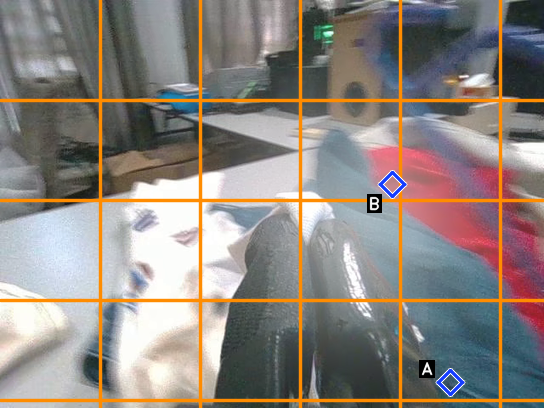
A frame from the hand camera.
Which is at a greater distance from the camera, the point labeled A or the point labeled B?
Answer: point labeled B
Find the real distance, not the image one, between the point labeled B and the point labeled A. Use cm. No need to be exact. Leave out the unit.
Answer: 21
